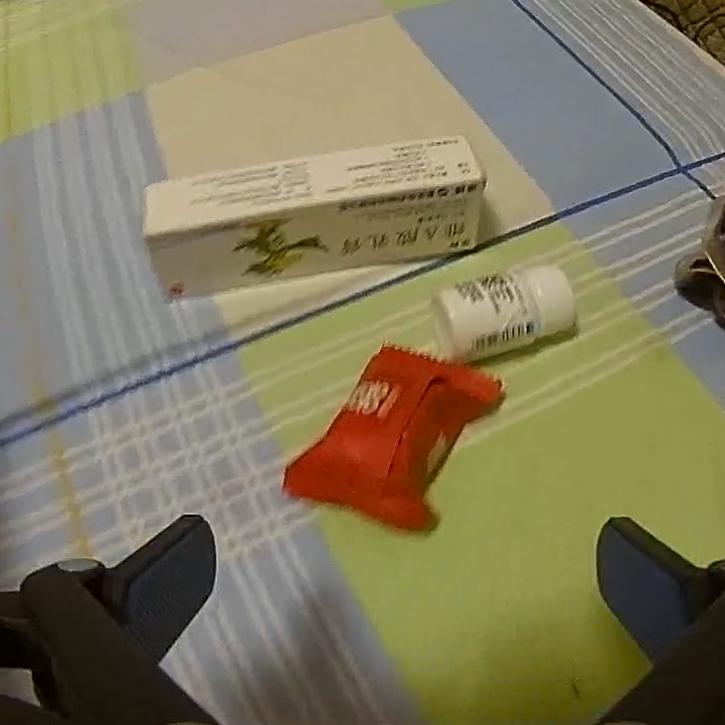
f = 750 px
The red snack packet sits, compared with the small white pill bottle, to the left in the photo.
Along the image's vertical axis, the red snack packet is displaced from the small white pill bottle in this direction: down.
